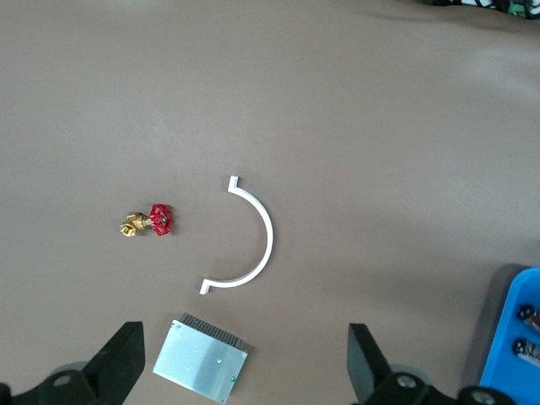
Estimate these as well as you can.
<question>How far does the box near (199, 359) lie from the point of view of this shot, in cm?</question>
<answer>Approx. 54.4 cm</answer>
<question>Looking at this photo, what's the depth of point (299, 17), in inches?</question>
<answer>Approx. 21.3 in</answer>
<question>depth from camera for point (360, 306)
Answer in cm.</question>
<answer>Approx. 56.1 cm</answer>
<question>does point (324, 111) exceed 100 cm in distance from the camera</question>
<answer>No</answer>
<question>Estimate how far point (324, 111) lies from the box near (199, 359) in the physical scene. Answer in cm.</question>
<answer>Approx. 44.1 cm</answer>
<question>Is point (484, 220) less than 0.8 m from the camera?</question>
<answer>Yes</answer>
